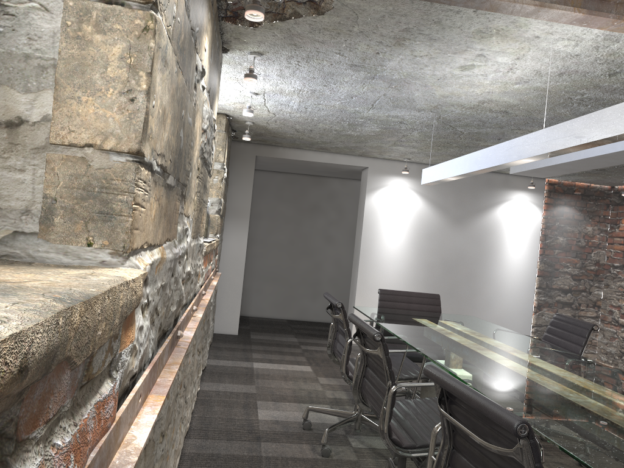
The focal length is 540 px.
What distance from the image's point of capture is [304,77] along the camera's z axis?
3347mm

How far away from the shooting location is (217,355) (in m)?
4.96

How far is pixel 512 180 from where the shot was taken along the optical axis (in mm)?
6434

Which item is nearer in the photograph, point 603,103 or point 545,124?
point 603,103

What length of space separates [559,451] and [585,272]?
8.99 feet

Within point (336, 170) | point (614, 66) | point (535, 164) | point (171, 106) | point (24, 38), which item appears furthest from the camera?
point (336, 170)

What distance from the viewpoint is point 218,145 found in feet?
15.1

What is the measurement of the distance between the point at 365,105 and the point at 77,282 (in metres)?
3.35

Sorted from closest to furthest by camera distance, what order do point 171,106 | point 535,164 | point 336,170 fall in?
point 171,106 < point 535,164 < point 336,170

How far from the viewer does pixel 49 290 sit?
0.66m

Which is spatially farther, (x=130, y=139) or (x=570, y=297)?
(x=570, y=297)

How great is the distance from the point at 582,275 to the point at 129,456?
18.6ft

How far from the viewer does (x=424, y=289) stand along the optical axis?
6.30m

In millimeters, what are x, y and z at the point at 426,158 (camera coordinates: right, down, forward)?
(1257, -824, 5914)

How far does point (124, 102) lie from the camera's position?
0.99 meters

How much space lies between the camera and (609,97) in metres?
3.15

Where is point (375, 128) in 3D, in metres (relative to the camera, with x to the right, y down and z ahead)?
(0.54, -0.90, 4.61)

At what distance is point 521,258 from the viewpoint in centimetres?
646

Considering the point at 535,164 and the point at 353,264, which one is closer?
the point at 535,164

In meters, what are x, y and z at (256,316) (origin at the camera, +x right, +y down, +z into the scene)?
(-0.76, 1.13, 7.41)

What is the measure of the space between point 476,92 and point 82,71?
279 cm

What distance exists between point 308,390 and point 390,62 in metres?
2.48

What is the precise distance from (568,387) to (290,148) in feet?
14.9
